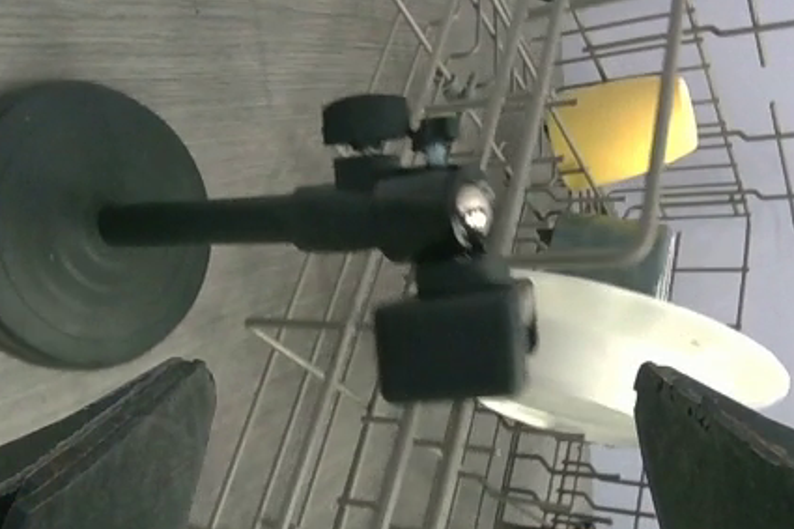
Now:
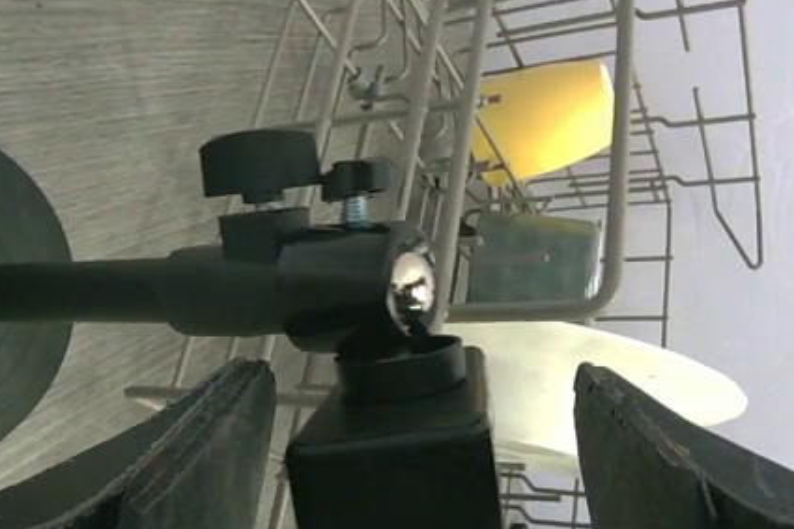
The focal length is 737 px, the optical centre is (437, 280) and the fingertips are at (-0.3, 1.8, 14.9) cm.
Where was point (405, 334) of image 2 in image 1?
[464, 247]
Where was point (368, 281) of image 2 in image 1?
[438, 203]
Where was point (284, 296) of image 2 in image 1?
[378, 217]
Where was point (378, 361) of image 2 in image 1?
[443, 263]
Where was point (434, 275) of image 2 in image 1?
[493, 211]
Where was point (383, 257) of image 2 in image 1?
[451, 186]
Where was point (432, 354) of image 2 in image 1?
[485, 261]
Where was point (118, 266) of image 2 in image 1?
[251, 202]
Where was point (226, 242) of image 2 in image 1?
[338, 177]
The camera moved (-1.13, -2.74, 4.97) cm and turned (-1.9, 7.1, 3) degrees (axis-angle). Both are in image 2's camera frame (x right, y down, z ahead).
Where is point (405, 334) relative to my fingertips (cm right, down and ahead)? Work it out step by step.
In image 1: (464, 247)
Lens distortion: small
With the camera's turn undone = (464, 247) rotated by (1.9, -7.1, -3) degrees = (370, 223)
Parallax in y = 223 - 334 = -111 px
Pixels from centre = 223 - 280 = -57 px
Depth = (focal length * move down - pixels from centre * move ahead) / parallax = (737 * (-2.74) - (-57) * 4.97) / (-111) = (-2019.38 - (-283.29)) / (-111) = -1736.09 / (-111) = 15.6 cm
Right of the camera = (x - centre x) * depth / focal length = (405 - 437) * 15.6 / 737 = -0.7 cm
Down from the camera = (y - centre y) * depth / focal length = (334 - 280) * 15.6 / 737 = 1.1 cm
From the fingertips = (right, down, depth) - fingertips = (-0.7, 1.1, 15.6) - (-0.3, 1.8, 14.9) = (-0.4, -0.7, 0.7) cm
Between the fingers? maybe
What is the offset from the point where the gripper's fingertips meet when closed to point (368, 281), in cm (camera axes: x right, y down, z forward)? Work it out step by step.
In image 1: (438, 203)
Lens distortion: small
With the camera's turn undone = (438, 203) rotated by (1.9, -7.1, -3) degrees = (341, 180)
Parallax in y = 180 - 281 = -101 px
Pixels from centre = 180 - 280 = -100 px
Depth = (focal length * move down - pixels from centre * move ahead) / parallax = (737 * (-2.74) - (-100) * 4.97) / (-101) = (-2019.38 - (-497)) / (-101) = -1522.38 / (-101) = 15.1 cm
Right of the camera = (x - centre x) * depth / focal length = (368 - 437) * 15.1 / 737 = -1.4 cm
Down from the camera = (y - centre y) * depth / focal length = (281 - 280) * 15.1 / 737 = 0.0 cm
From the fingertips = (right, down, depth) - fingertips = (-1.4, 0.0, 15.1) - (-0.3, 1.8, 14.9) = (-1.1, -1.8, 0.2) cm
Between the fingers? maybe
